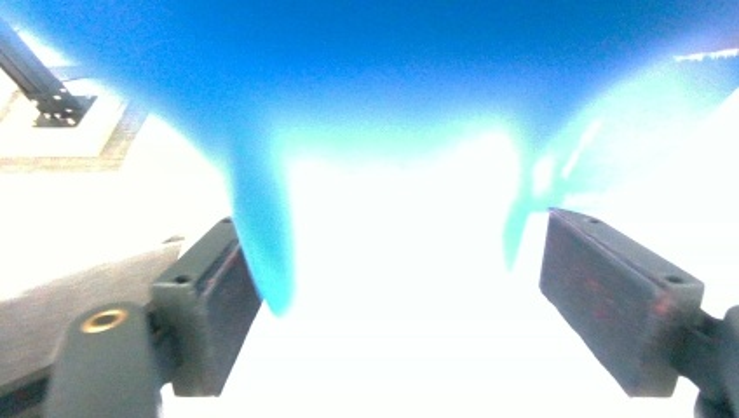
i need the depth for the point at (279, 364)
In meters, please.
0.270m
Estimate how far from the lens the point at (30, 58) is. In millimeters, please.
1123mm
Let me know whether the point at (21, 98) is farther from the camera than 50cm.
yes
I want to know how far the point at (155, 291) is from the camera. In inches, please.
2.5in
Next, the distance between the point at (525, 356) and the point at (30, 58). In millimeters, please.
1513mm
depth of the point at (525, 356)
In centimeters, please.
26.9cm
